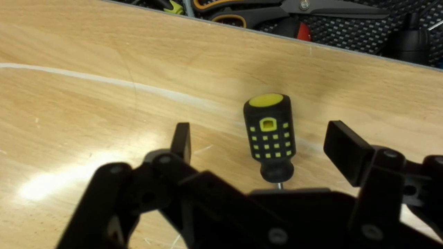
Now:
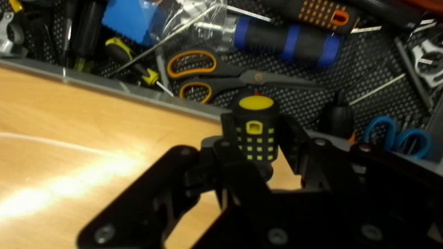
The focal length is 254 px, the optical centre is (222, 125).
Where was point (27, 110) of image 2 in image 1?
[30, 32]
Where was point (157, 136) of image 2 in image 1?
[190, 55]
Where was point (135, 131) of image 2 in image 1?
[161, 51]
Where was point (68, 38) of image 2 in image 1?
out of view
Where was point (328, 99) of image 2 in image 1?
[392, 29]
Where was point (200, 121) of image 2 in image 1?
[246, 30]
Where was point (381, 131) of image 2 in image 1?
out of view
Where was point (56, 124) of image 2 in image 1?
[65, 48]
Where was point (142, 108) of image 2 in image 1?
[170, 18]
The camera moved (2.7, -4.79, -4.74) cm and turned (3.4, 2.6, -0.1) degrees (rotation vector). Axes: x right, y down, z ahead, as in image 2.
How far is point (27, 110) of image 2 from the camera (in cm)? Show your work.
Same point in image 1: (30, 32)
Lens distortion: small
Corrected for the turn = (30, 32) rotated by (-3.4, -2.6, 0.1) degrees = (16, 45)
Shift in y = 45 − 110 = -65 px
Pixels from centre = 45 − 125 = -80 px
Depth = (focal length × move down − pixels from centre × move ahead) / shift = (254 × (-4.79) − (-80) × (-4.74)) / (-65) = (-1216.66 − 379.2) / (-65) = -1595.86 / (-65) = 24.6 cm
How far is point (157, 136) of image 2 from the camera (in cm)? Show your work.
Same point in image 1: (190, 55)
Lens distortion: small
Corrected for the turn = (190, 55) rotated by (-3.4, -2.6, 0.1) degrees = (179, 71)
Shift in y = 71 − 136 = -65 px
Pixels from centre = 71 − 125 = -54 px
Depth = (focal length × move down − pixels from centre × move ahead) / shift = (254 × (-4.79) − (-54) × (-4.74)) / (-65) = (-1216.66 − 255.96) / (-65) = -1472.62 / (-65) = 22.7 cm
